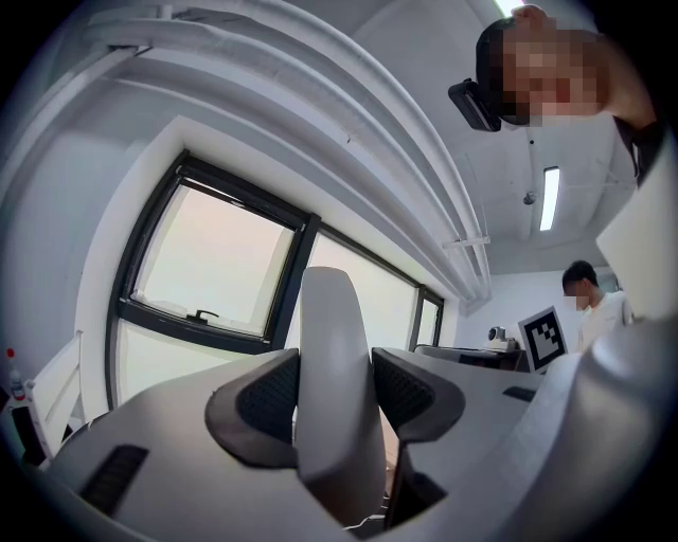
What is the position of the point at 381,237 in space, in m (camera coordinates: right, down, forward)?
(0.325, -0.246, 1.115)

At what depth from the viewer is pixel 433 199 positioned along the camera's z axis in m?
0.897

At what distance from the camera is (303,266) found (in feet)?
3.173

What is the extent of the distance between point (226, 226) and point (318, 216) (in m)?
0.581

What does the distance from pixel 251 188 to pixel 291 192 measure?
0.248 metres

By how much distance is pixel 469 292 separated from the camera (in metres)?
2.456

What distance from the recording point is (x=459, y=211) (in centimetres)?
89.7

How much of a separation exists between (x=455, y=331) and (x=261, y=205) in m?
2.944

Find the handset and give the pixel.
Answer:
(334,372)

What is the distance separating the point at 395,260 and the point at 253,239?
121.0 cm

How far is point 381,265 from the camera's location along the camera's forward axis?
4.940 feet

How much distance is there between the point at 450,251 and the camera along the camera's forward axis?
4.751 feet

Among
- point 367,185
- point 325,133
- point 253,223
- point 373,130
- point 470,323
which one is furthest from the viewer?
point 470,323

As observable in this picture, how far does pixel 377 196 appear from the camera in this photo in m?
1.038

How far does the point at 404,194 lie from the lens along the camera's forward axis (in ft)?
3.008

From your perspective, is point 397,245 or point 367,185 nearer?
point 367,185

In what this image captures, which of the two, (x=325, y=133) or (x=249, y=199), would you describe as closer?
(x=325, y=133)

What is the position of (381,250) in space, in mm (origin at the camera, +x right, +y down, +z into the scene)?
(383, -182, 1323)
